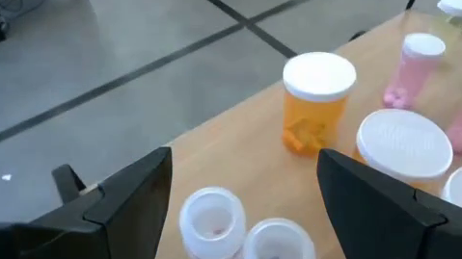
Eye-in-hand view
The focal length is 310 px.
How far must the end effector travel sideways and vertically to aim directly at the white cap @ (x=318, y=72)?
right: 2.0 inches, then up: 0.4 inches
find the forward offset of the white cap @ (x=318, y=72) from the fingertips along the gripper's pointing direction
3.9 inches
